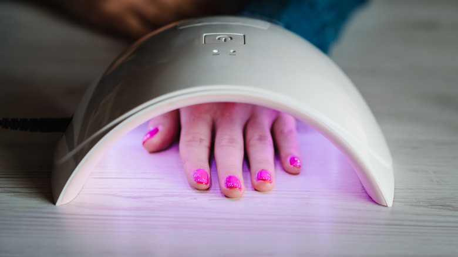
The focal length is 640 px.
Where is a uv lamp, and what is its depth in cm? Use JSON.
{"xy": [222, 80], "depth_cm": 37.0}
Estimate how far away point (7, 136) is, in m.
0.472
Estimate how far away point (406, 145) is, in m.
0.477
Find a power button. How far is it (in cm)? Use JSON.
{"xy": [224, 38], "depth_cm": 40.2}
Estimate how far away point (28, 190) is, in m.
0.407
